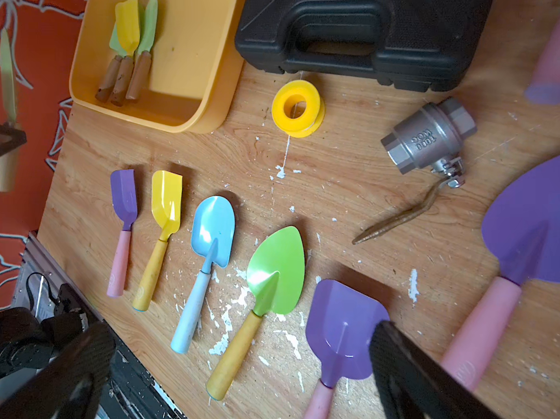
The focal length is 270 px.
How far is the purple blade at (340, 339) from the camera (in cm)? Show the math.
Actual span: about 9.9 cm
Edge pixels: (326, 385), (356, 291)
Apparent span = sqrt((356 - 326)^2 + (385 - 291)^2) = 99 px
Depth = focal length * actual span / apparent span = 270 * 9.9 / 99 = 27.0 cm
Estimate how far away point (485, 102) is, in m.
0.247
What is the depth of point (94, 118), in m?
0.592
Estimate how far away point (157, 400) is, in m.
0.419
